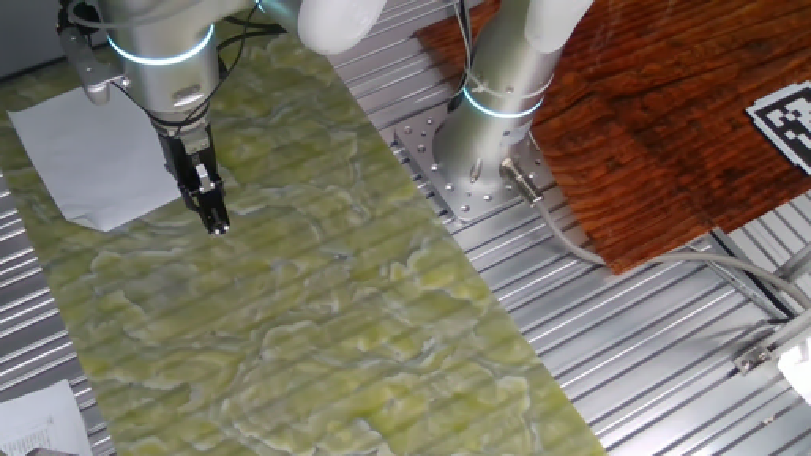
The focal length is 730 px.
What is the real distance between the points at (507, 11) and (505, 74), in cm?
9.4
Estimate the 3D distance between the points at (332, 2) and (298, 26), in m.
0.039
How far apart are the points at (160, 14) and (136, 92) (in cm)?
11.4
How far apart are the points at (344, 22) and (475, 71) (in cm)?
47.8
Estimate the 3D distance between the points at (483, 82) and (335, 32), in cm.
48.0
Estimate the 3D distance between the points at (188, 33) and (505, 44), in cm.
49.2
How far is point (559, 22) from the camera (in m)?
0.917
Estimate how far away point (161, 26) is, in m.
0.636
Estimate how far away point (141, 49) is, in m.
0.658
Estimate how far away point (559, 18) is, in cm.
90.6
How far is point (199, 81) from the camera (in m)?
0.716
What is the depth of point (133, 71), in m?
0.692
